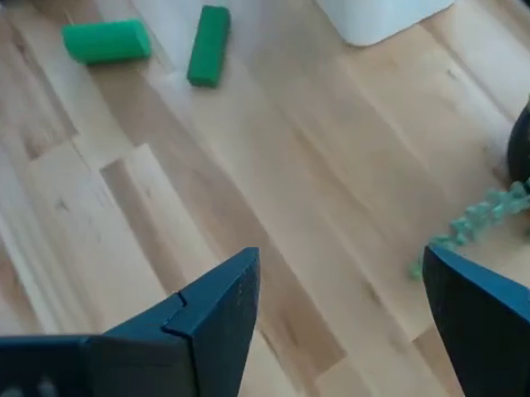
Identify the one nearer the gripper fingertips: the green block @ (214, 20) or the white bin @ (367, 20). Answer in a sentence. Comparing the green block @ (214, 20) with the white bin @ (367, 20), the fingertips are nearer to the white bin.
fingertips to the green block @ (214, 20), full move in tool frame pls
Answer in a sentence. It's 9.8 cm left, 9.3 cm up and 25.9 cm forward in the gripper's frame.
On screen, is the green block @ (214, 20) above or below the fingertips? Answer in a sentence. In the 2D image, the green block @ (214, 20) is above the fingertips.
